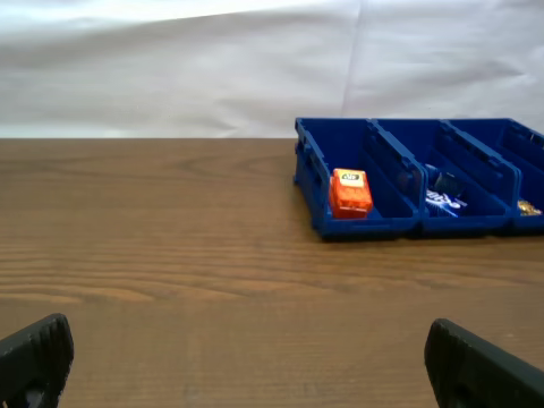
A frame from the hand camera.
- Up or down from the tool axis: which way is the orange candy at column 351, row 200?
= down
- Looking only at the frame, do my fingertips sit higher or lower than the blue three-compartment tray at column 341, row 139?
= lower
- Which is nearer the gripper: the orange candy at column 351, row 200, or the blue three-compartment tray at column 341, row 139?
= orange candy
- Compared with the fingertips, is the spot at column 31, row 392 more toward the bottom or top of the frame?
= bottom
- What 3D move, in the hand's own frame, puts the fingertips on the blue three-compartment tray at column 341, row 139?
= right by 4.1 inches, then down by 2.5 inches, then forward by 15.9 inches
